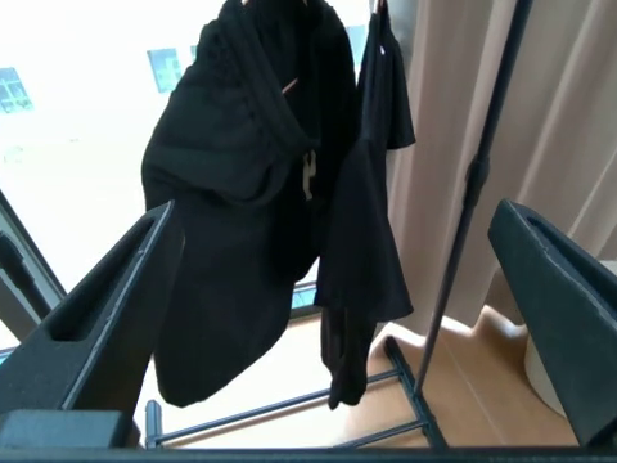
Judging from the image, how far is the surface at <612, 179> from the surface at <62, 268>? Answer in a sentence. From the surface at <612, 179> to the surface at <62, 268> it is 58.1 inches.
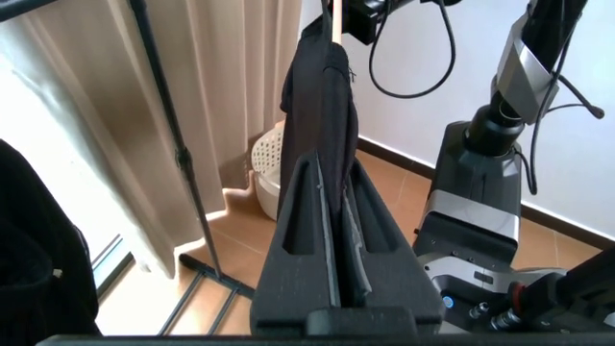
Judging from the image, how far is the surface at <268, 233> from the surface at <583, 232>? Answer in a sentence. From the surface at <268, 233> to the surface at <583, 232> it is 62.8 inches.
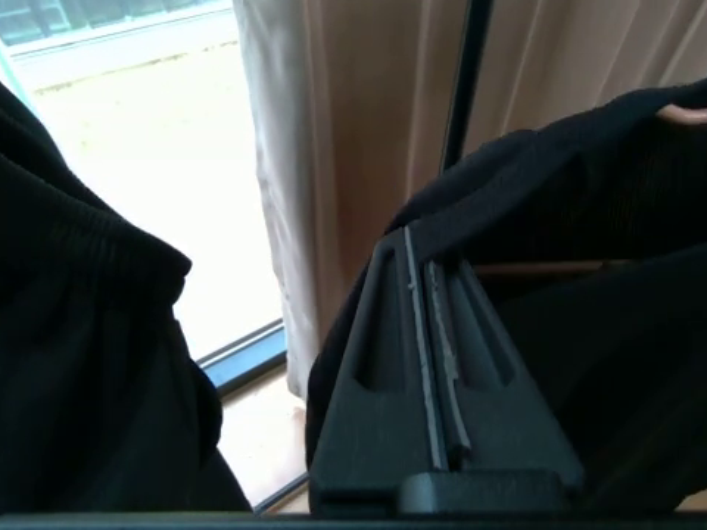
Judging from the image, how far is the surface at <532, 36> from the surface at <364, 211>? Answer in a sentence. From the surface at <532, 36> to the surface at <364, 211> it is 14.3 inches.
